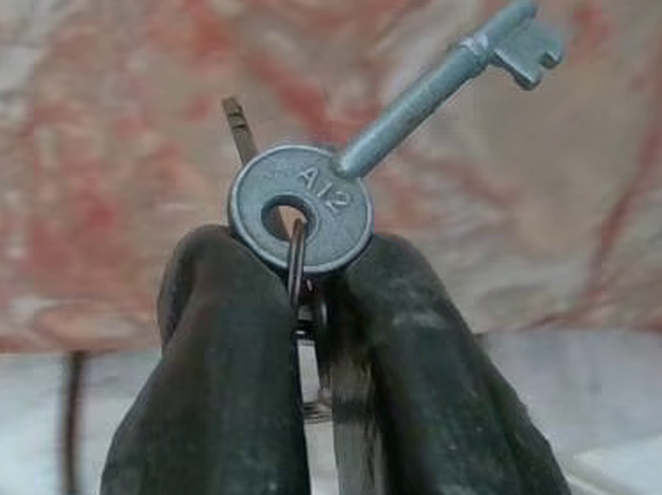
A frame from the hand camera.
distance camera the grey key near (401, 116)
Around 106 mm.

Given the spot at (646, 492) and the spot at (414, 336), return the one closer to the camera.
The spot at (414, 336).

Depth reading at the spot at (391, 391)?
Around 67 mm.

Please compare the spot at (130, 245) and the spot at (636, 362) and say which is nearer to the camera.
The spot at (130, 245).

How far off is the spot at (559, 309) from whoever took this picture?
Around 716 mm.

Estimate the camera's range to the spot at (561, 313).
Around 721 mm.

Calculate the distance from the grey key near (401, 116) to the spot at (391, 391).
Around 51 mm.

Estimate the true distance between the spot at (130, 245) and the spot at (414, 336).
Around 531 mm.

